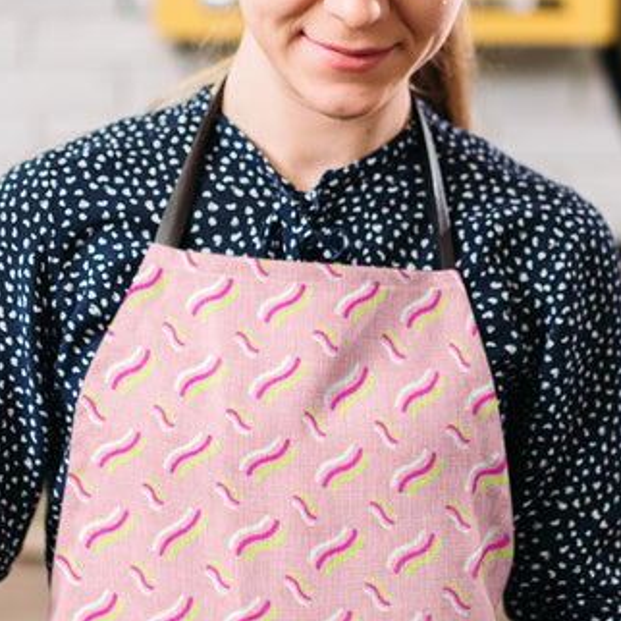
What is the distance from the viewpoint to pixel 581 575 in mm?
1091

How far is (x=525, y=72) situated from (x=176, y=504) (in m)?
1.65

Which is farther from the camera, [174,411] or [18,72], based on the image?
[18,72]

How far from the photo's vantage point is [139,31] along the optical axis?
8.15 feet

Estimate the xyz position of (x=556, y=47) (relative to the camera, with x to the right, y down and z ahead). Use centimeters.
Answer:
(43, -46, 252)

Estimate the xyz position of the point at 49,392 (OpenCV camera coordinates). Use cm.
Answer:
(-20, 6, 108)

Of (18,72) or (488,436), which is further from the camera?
(18,72)

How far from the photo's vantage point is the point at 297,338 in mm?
1056

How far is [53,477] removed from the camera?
111cm

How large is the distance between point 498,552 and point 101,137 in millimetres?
445

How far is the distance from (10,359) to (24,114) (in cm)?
149

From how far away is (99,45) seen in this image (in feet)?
8.13

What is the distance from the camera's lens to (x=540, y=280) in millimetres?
1103

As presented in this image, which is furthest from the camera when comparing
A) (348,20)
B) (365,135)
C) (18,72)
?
(18,72)

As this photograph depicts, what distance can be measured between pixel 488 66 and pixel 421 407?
153 cm

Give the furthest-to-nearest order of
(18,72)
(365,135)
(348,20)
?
(18,72) → (365,135) → (348,20)

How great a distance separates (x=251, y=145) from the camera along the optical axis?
1116mm

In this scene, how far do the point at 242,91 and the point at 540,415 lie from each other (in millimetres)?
343

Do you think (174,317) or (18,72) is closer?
(174,317)

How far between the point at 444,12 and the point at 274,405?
0.30 meters

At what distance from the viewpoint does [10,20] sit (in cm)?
246

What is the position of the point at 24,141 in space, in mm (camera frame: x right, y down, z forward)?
(-497, -293, 2479)

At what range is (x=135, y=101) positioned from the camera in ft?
8.18
